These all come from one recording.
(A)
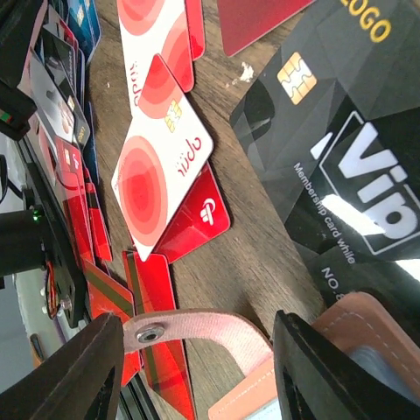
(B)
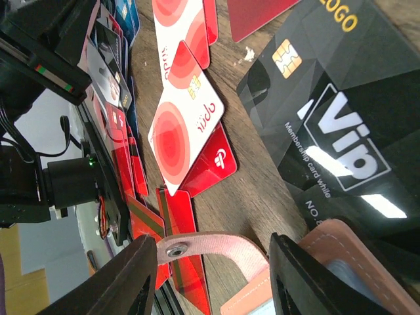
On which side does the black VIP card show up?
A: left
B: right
B
